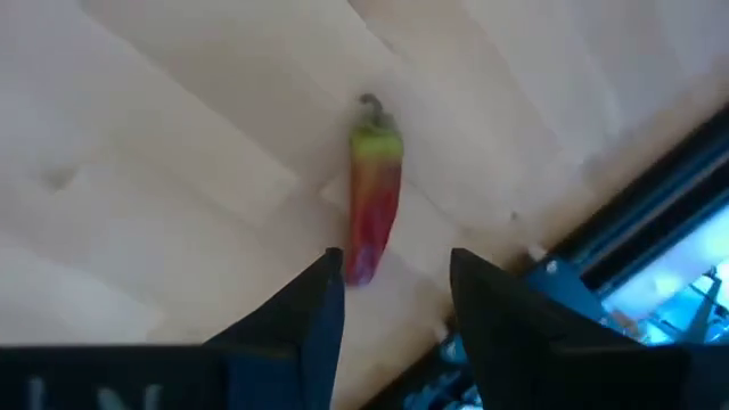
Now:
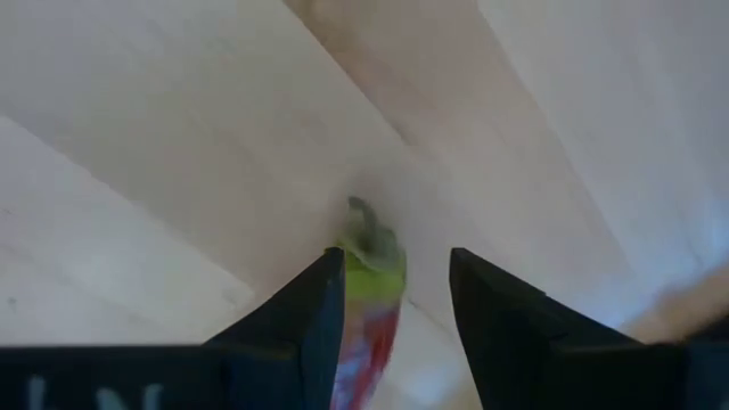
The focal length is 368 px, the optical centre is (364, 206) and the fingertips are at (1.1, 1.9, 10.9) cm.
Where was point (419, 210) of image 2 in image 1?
[409, 102]
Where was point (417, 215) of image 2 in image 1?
[408, 106]
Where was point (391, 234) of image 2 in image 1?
[392, 118]
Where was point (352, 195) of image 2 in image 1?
[362, 94]
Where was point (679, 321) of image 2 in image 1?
[601, 188]
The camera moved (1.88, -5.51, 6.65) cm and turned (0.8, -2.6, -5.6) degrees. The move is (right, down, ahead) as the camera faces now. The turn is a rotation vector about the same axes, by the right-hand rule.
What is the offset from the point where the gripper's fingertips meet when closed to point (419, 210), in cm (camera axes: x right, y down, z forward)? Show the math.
Same point in image 1: (409, 102)
Lens distortion: small
Without the rotation = (409, 102) rotated by (-0.8, 2.6, 5.6) degrees = (436, 113)
Shift in y = 113 − 210 = -97 px
Pixels from centre = 113 − 206 = -93 px
Depth = (focal length × move down − pixels from centre × move ahead) ÷ shift = (368 × (-5.51) − (-93) × 6.65) ÷ (-97) = (-2027.68 − (-618.45)) ÷ (-97) = -1409.23 ÷ (-97) = 14.5 cm
Right of the camera = (x − centre x) × depth ÷ focal length = (419 − 364) × 14.5 ÷ 368 = 2.2 cm
Down from the camera = (y − centre y) × depth ÷ focal length = (210 − 206) × 14.5 ÷ 368 = 0.2 cm
From the fingertips = (right, down, depth) − fingertips = (2.2, 0.2, 14.5) − (1.1, 1.9, 10.9) = (1.1, -1.7, 3.6) cm
If I closed now, would that point be between the fingertips? no
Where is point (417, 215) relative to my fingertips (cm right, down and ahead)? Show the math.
Same point in image 1: (408, 106)
Lens distortion: small
Without the rotation = (408, 106) rotated by (-0.8, 2.6, 5.6) degrees = (434, 116)
Shift in y = 116 − 215 = -99 px
Pixels from centre = 116 − 206 = -90 px
Depth = (focal length × move down − pixels from centre × move ahead) ÷ shift = (368 × (-5.51) − (-90) × 6.65) ÷ (-99) = (-2027.68 − (-598.5)) ÷ (-99) = -1429.18 ÷ (-99) = 14.4 cm
Right of the camera = (x − centre x) × depth ÷ focal length = (417 − 364) × 14.4 ÷ 368 = 2.1 cm
Down from the camera = (y − centre y) × depth ÷ focal length = (215 − 206) × 14.4 ÷ 368 = 0.4 cm
From the fingertips = (right, down, depth) − fingertips = (2.1, 0.4, 14.4) − (1.1, 1.9, 10.9) = (1.0, -1.5, 3.5) cm
If I closed now, would that point be between the fingertips? no
